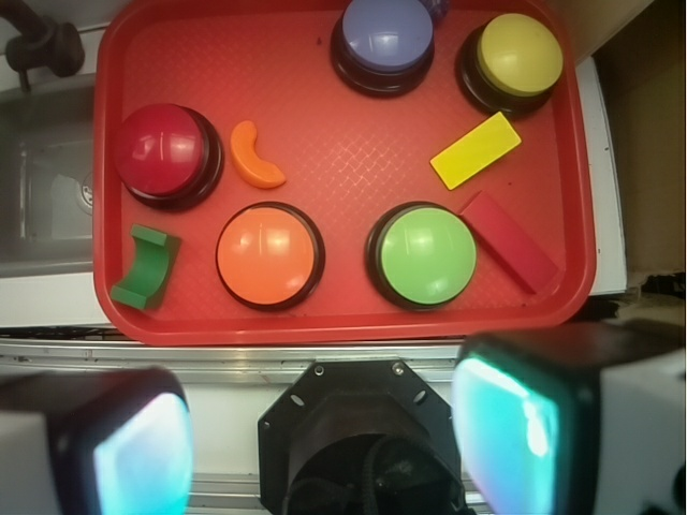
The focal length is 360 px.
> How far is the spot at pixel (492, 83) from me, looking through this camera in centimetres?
Close to 27.8 cm.
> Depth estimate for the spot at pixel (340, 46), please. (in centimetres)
It's 27.9 cm away.
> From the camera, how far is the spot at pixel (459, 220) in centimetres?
The spot at pixel (459, 220) sits about 26.3 cm away.
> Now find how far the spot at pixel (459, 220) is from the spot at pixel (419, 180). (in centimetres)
That's roughly 5.6 cm.
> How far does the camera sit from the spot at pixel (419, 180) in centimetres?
29.9 cm, roughly.
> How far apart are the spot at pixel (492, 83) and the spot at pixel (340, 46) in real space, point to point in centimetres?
I'd say 12.6 cm.
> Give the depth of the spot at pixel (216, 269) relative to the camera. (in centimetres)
About 29.3 cm.
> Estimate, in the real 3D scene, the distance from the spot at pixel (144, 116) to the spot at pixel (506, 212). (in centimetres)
Looks like 29.7 cm.
